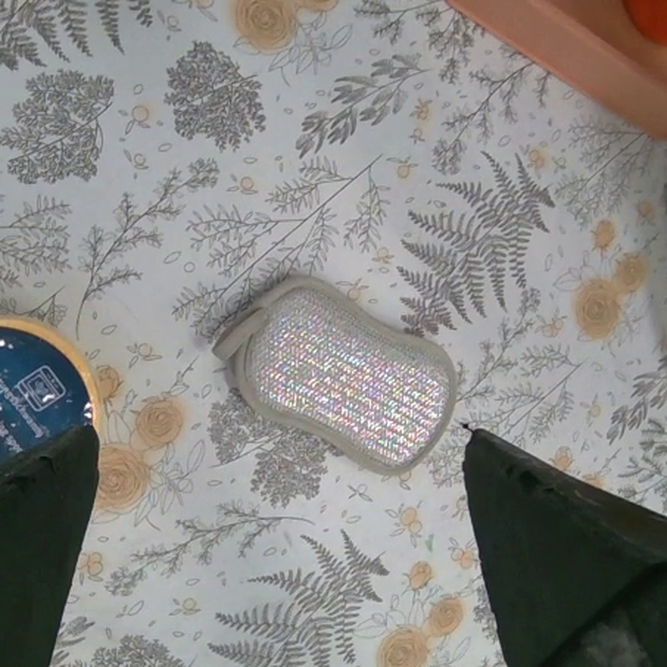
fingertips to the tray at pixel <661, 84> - 17.3in
